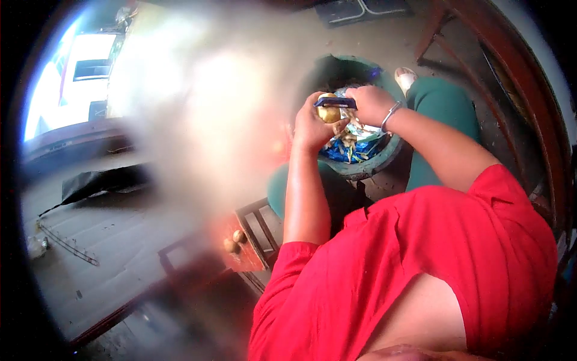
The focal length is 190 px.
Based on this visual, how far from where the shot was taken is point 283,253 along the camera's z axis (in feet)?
0.971

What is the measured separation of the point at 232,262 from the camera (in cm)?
80.8

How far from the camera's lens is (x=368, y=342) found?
0.392 ft

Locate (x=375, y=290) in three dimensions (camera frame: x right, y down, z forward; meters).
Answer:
(0.072, 0.103, 0.153)

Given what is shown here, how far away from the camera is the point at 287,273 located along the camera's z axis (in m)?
0.250

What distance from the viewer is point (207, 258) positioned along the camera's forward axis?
0.828 meters

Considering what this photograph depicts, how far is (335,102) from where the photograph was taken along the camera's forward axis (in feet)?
1.043

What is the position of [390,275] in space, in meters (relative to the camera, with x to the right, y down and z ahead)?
(0.089, 0.091, 0.158)

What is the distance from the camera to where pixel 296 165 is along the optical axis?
33.5 centimetres

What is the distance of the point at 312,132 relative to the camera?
1.055ft

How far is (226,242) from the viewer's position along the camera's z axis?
29.00 inches
